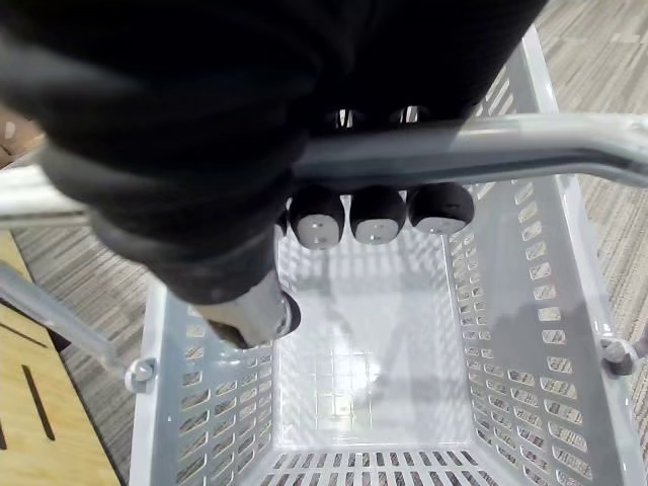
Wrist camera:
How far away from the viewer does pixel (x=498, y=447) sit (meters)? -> 0.261
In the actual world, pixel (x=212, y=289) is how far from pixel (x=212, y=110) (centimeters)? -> 4.0
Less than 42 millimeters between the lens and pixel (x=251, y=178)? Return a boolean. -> False
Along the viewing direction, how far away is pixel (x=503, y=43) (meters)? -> 0.057
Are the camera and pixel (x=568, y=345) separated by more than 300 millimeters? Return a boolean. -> False
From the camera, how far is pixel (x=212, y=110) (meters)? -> 0.045
